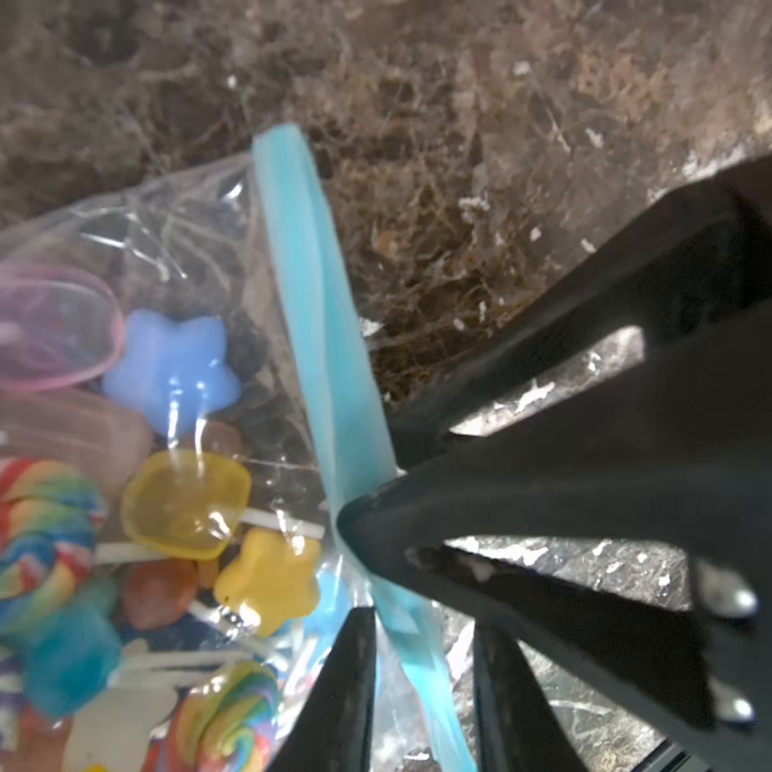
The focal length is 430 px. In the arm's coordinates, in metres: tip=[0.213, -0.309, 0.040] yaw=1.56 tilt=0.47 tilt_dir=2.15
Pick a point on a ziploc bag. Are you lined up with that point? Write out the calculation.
Ziploc bag: at (83, 475)
Where the gripper would land: (410, 606)
Gap right in the image ≈ -0.059 m
Gap up in the image ≈ 0.039 m
Image right, in the arm's axes = (cos(yaw), sin(yaw)) = (cos(1.56), sin(1.56)) = (0.011, 1.000)
Image up, in the arm's axes = (-sin(yaw), cos(yaw)) = (-1.000, 0.011)
Move = gap right × image right + gap up × image up = -0.059 × (0.011, 1.000) + 0.039 × (-1.000, 0.011) = (-0.040, -0.059) m
Target = tip + move = (0.213, -0.309) + (-0.040, -0.059) = (0.173, -0.368) m
Distance to move = √((-0.040)² + (-0.059)²) = 0.071 m
Lined up (within 0.02 m)? 0.071 ≥ 0.02, so no
